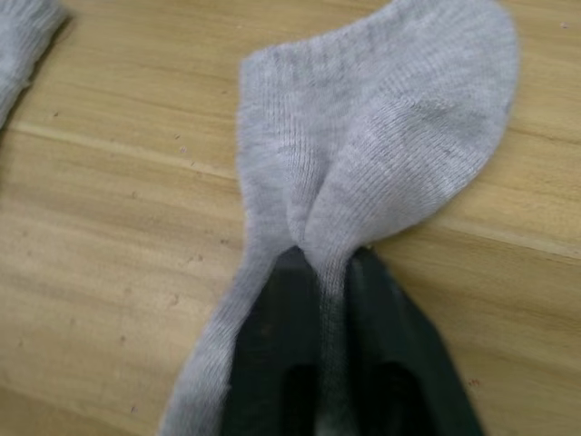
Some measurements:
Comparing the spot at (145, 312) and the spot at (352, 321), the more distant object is the spot at (145, 312).
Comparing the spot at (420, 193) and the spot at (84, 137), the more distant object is the spot at (84, 137).
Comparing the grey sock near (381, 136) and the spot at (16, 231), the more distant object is the spot at (16, 231).
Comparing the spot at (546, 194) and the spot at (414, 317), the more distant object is the spot at (546, 194).
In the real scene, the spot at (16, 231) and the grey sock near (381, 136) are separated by 120 mm, point to point.
